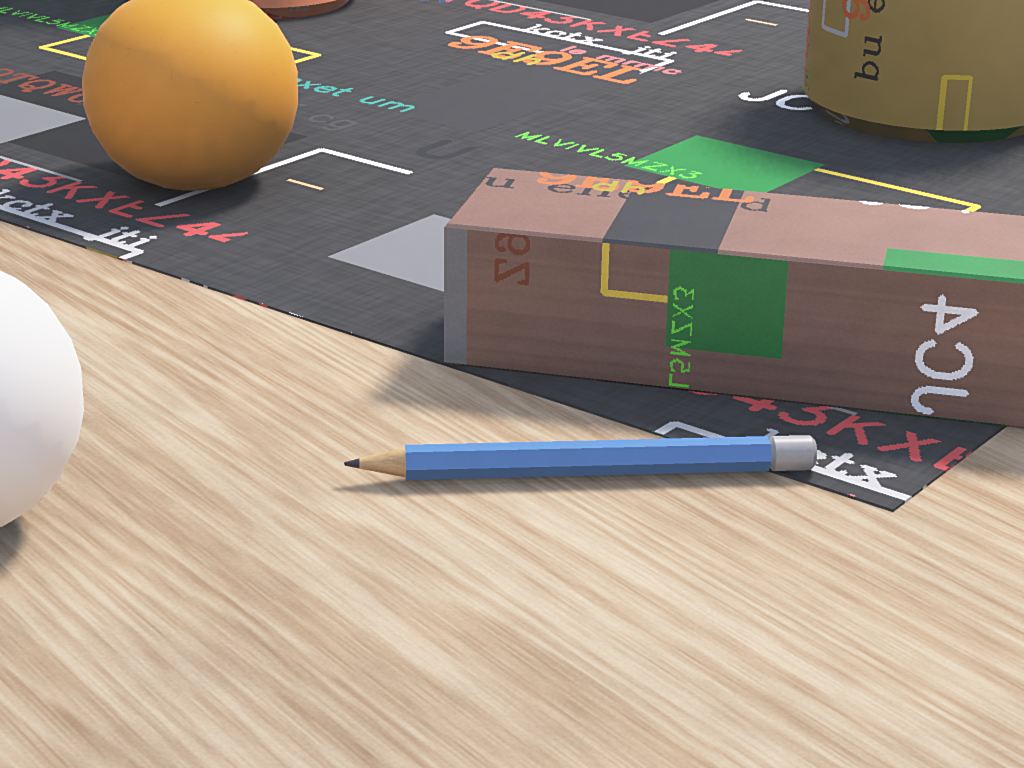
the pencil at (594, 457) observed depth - 44.5 centimeters
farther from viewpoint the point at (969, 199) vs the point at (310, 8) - the point at (310, 8)
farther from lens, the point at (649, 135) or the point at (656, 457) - the point at (649, 135)
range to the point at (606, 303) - 48.6 centimeters
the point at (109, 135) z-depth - 59.9 centimeters
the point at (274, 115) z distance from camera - 60.1 centimeters
